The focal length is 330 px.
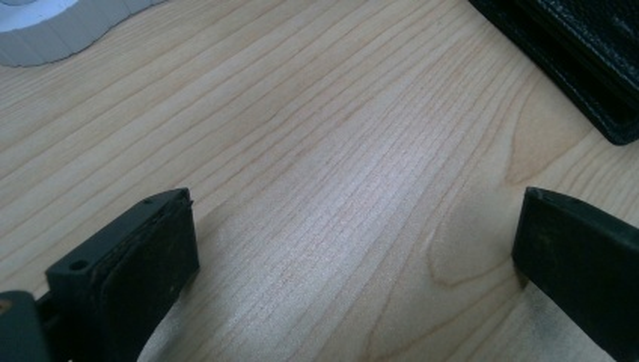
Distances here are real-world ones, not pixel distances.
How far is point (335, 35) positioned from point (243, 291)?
0.348ft

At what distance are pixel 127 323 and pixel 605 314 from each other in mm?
90

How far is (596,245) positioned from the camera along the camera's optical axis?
0.063 meters

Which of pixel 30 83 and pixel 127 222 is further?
pixel 30 83

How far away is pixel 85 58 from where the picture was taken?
0.132 m

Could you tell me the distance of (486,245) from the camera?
9.7 centimetres

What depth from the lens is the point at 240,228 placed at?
3.92 inches

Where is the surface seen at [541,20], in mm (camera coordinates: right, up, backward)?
(81, 59, -119)

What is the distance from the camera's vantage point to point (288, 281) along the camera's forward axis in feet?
0.304

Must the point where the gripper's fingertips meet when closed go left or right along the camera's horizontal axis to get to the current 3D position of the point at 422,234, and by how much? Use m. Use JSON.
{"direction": "right", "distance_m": 0.021}

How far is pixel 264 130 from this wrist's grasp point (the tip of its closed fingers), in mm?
39

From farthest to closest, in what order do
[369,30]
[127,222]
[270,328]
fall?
[369,30] > [270,328] > [127,222]

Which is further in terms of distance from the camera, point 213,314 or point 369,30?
point 369,30

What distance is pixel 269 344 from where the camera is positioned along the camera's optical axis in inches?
3.37

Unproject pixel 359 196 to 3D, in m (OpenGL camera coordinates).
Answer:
(0.013, -0.005, -0.104)

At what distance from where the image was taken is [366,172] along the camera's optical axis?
0.108 m

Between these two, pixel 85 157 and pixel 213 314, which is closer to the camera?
pixel 213 314

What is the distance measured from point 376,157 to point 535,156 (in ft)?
0.178

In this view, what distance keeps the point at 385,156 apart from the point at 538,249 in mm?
51

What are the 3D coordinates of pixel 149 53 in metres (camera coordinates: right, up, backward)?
(-0.070, 0.052, -0.133)

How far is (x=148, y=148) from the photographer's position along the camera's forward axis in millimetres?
113

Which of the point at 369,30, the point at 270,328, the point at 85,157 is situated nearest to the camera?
the point at 270,328

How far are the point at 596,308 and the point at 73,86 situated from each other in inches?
6.84

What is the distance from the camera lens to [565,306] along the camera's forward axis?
0.071 meters

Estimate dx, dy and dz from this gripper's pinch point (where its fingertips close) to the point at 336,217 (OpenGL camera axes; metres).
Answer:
(-0.004, -0.004, 0.013)

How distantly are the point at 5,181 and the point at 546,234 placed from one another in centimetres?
16.0

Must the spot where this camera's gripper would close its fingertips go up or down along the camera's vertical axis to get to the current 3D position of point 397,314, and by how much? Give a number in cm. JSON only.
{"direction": "down", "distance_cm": 2.9}
